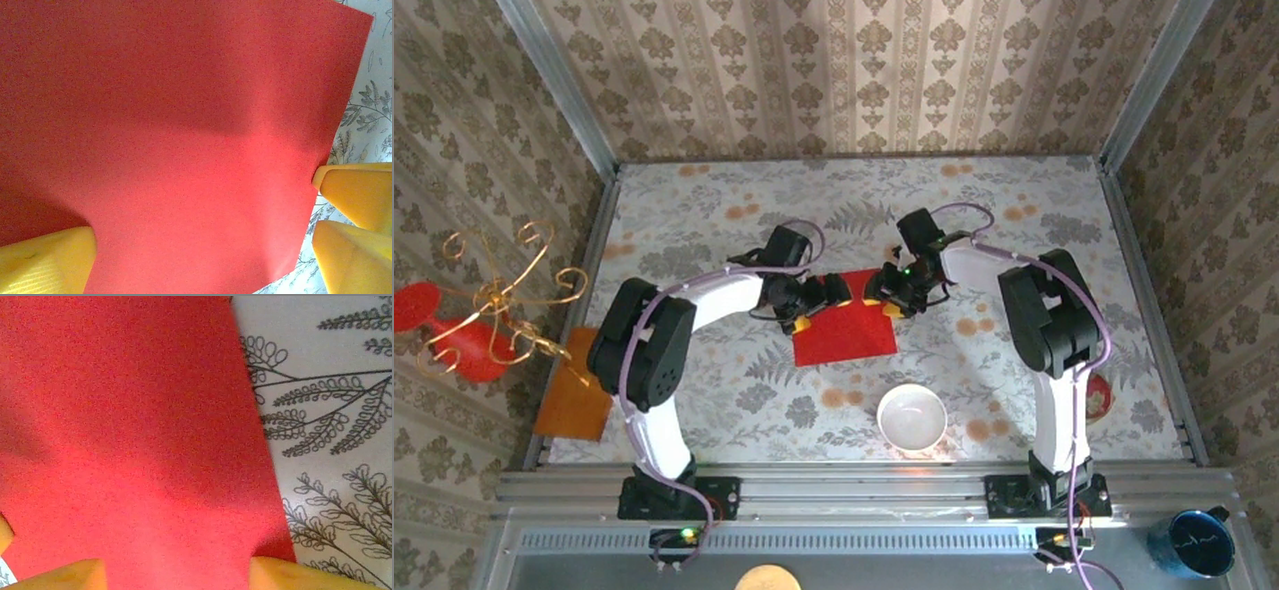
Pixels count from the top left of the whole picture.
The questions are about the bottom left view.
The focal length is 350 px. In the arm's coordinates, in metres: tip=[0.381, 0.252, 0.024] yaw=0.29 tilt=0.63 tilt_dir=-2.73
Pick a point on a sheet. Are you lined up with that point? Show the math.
Sheet: at (110, 405)
Spot straight below the gripper: (200, 548)
Offset right in the image ≈ -0.029 m
Offset up in the image ≈ 0.038 m
Image right, in the arm's axes = (cos(yaw), sin(yaw)) = (cos(0.29), sin(0.29)) = (0.958, 0.286)
Image up, in the arm's axes = (-sin(yaw), cos(yaw)) = (-0.286, 0.958)
Move = offset right · image right + offset up · image up = -0.029 · (0.958, 0.286) + 0.038 · (-0.286, 0.958) = (-0.039, 0.028) m
Goal = tip + move = (0.381, 0.252) + (-0.039, 0.028) = (0.342, 0.280) m
Length of the move = √((-0.039)² + 0.028²) = 0.048 m
Lined up (within 0.02 m)? 0.048 ≥ 0.02, so no
